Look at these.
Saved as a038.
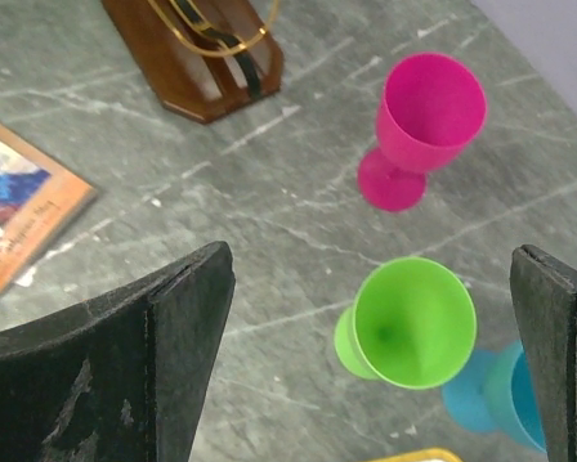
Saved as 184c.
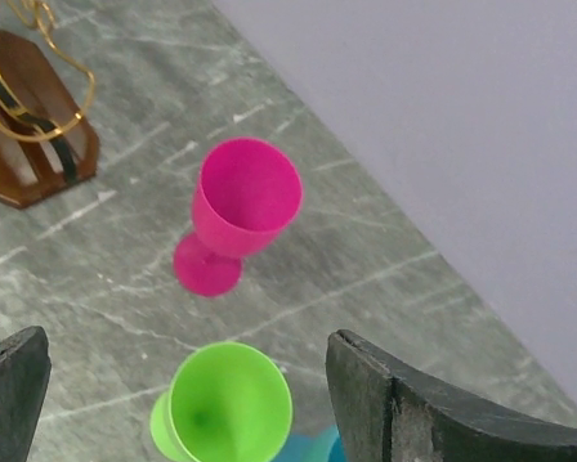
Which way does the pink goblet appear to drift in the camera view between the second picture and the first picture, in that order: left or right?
right
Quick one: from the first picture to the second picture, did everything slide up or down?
down
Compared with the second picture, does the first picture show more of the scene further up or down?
down
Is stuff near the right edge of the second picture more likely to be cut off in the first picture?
yes
